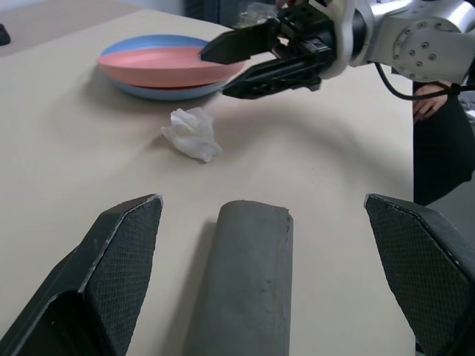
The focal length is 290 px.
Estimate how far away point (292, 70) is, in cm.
24.0
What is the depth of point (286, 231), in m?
0.211
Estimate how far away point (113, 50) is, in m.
0.428
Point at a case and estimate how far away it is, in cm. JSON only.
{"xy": [245, 282], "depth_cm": 17.9}
